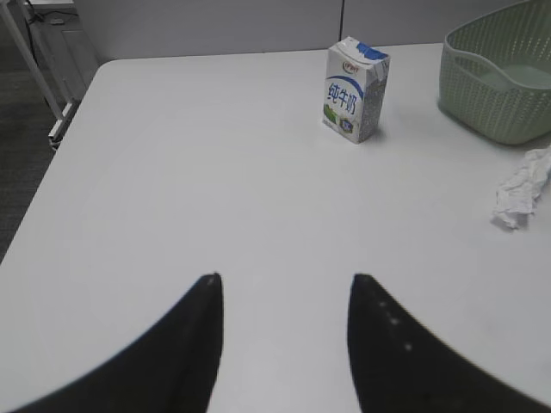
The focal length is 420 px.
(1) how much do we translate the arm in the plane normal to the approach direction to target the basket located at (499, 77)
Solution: Right: 23.0cm and up: 3.0cm
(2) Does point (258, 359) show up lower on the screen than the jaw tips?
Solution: Yes
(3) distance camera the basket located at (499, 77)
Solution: 45.1cm
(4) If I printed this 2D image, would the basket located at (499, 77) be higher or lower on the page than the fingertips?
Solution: Higher
